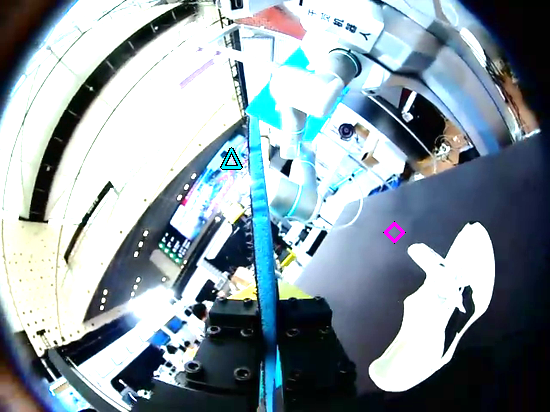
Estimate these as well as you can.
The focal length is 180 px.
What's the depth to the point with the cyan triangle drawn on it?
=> 646 centimetres
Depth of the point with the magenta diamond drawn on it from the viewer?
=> 46 centimetres
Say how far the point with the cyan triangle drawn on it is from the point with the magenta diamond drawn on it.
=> 660 centimetres
